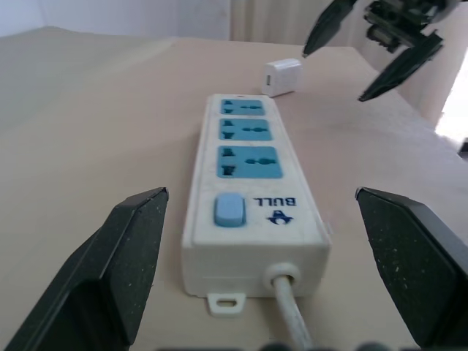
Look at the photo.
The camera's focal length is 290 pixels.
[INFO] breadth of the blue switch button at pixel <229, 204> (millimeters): 12
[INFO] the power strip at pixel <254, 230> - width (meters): 0.06
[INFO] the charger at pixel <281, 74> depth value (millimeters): 331
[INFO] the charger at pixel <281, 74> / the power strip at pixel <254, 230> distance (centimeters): 26
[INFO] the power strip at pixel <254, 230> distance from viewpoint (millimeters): 115
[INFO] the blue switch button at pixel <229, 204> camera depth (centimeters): 12
